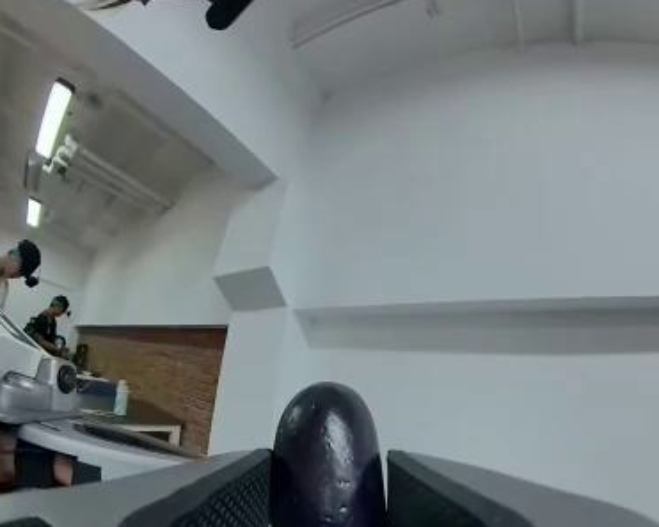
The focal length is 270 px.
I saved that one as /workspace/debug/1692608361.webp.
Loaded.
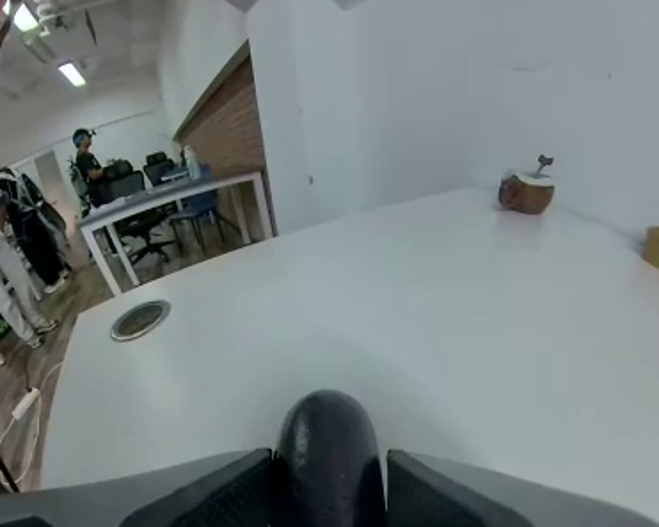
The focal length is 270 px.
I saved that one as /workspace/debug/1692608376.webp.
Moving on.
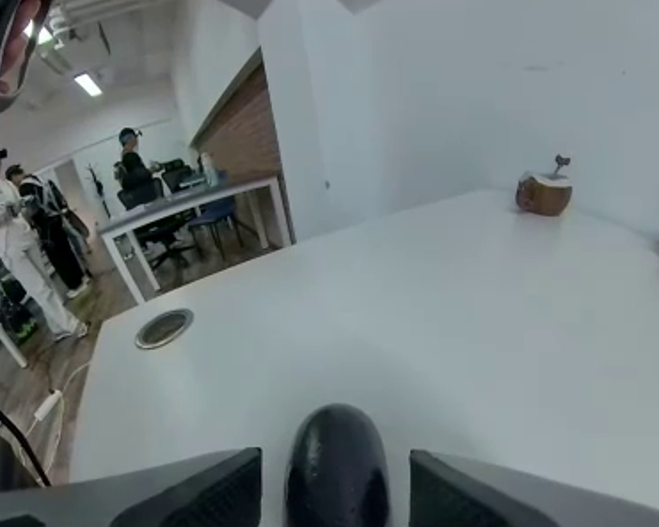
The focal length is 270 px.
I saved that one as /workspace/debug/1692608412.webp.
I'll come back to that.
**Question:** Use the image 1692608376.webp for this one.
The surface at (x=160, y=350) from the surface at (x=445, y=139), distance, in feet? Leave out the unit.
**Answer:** 2.6

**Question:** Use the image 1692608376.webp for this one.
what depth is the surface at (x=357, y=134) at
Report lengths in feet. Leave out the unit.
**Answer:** 3.2

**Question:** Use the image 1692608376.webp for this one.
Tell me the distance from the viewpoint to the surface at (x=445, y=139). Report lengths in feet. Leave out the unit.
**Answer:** 2.3

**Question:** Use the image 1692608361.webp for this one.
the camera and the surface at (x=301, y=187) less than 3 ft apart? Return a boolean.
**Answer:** false

